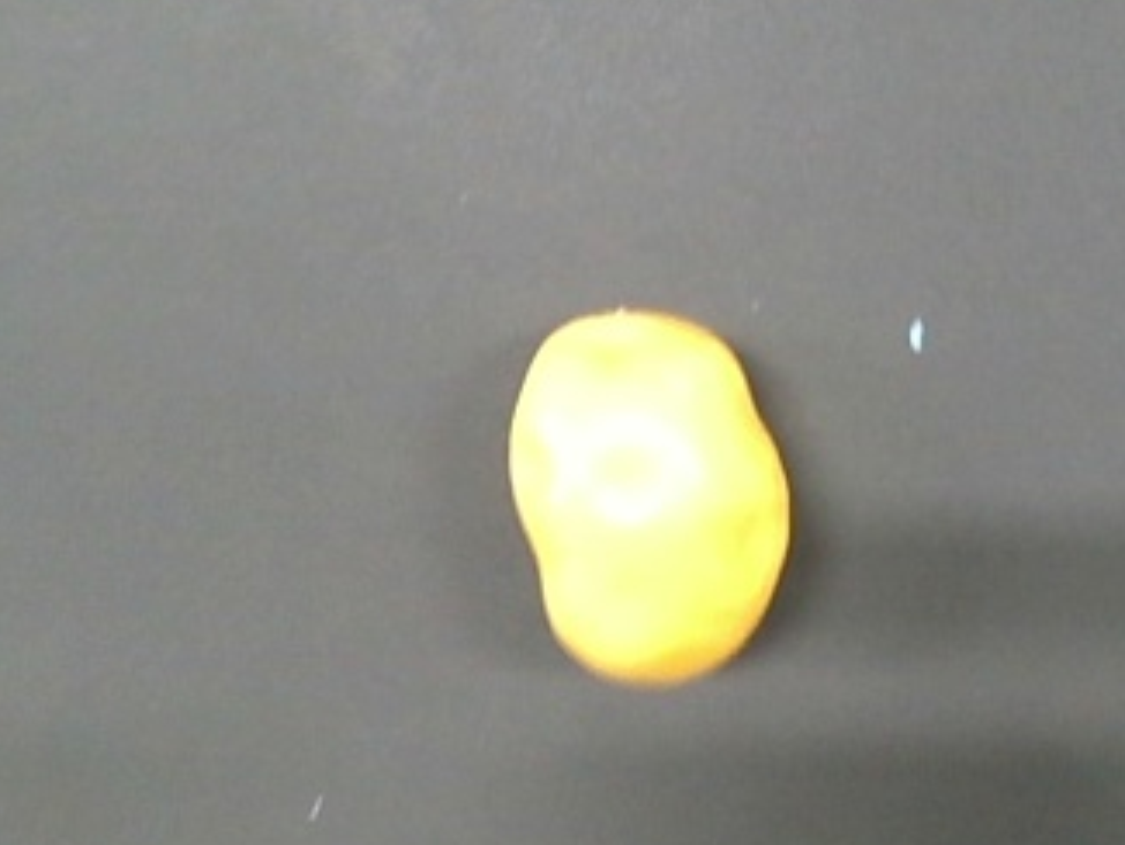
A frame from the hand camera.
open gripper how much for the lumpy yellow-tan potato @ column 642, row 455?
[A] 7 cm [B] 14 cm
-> A
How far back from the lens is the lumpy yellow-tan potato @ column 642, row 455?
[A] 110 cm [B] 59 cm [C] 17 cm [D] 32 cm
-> D
